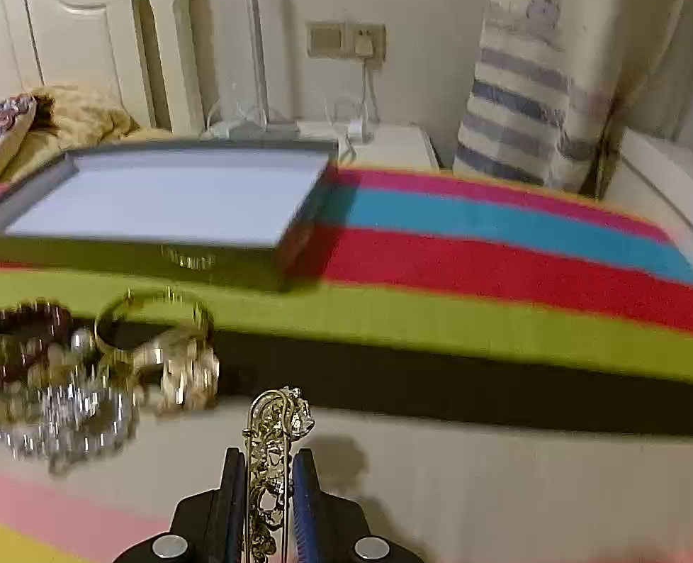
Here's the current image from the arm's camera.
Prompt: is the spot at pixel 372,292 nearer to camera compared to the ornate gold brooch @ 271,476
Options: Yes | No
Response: No

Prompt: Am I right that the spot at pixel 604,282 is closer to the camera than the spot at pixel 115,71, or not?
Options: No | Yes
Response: Yes

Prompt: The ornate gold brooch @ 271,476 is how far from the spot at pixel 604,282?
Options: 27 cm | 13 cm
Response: 27 cm

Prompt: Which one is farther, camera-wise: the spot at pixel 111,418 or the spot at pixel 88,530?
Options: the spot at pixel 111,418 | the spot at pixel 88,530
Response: the spot at pixel 111,418

